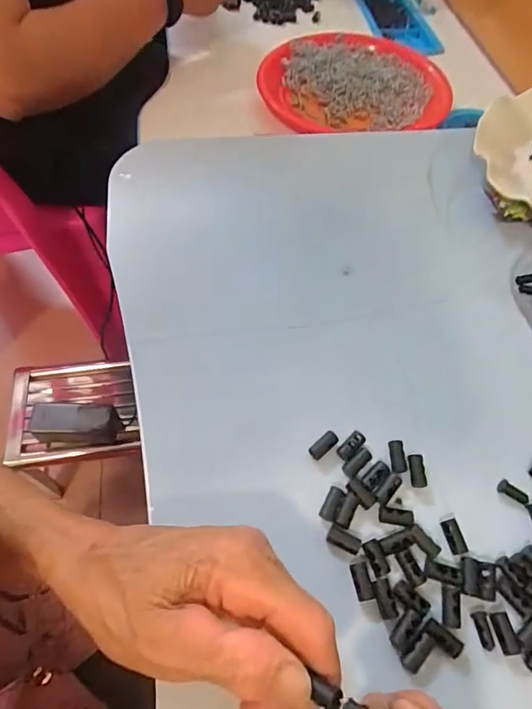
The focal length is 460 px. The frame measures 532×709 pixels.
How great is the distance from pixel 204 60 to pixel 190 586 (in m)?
0.664

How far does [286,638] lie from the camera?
0.180 m

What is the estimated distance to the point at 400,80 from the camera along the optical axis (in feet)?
1.814

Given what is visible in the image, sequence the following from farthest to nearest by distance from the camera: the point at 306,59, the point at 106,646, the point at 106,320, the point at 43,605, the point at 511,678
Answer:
1. the point at 106,320
2. the point at 306,59
3. the point at 43,605
4. the point at 511,678
5. the point at 106,646

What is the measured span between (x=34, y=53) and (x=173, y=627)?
61.1 centimetres

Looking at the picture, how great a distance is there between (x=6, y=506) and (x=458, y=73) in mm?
776

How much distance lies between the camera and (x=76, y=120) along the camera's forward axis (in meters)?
0.592

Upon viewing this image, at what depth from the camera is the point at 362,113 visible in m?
0.536

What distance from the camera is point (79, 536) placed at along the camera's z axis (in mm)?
211

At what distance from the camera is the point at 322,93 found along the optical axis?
550mm

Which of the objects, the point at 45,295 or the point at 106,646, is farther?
the point at 45,295

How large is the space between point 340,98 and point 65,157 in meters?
0.398

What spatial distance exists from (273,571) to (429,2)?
2.614 feet

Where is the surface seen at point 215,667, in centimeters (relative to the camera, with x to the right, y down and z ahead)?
(-1.8, 11.3, 16.6)

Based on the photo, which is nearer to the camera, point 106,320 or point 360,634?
point 360,634

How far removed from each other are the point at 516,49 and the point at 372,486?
2.271 feet

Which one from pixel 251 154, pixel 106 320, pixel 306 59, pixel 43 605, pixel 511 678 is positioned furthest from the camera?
pixel 106 320

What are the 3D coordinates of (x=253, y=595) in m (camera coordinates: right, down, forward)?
(-0.005, 0.095, 0.181)

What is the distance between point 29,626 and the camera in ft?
1.041

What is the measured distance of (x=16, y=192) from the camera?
0.665 meters

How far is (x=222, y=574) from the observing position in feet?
0.597

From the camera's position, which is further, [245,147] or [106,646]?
[245,147]

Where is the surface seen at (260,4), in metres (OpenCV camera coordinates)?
(-0.009, -0.528, 0.690)
